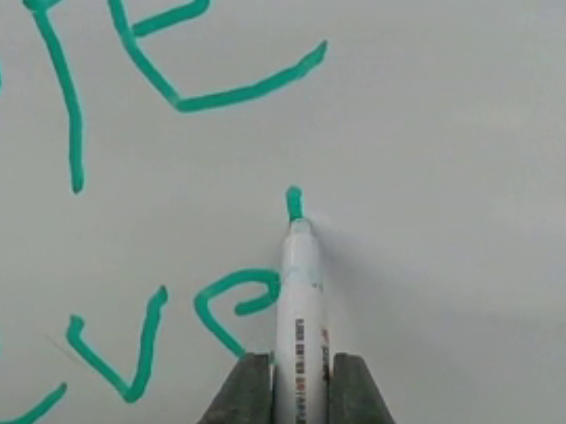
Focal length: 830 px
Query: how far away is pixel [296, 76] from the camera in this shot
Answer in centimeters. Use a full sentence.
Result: The distance between the lens and pixel [296, 76] is 18.0 cm.
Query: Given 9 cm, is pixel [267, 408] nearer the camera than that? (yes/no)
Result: No.
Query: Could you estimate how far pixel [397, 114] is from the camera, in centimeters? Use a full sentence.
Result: The camera is separated from pixel [397, 114] by 18.0 cm.
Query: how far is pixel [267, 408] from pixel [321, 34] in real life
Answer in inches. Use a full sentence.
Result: In the real scene, pixel [321, 34] and pixel [267, 408] are separated by 3.5 in, point to point.
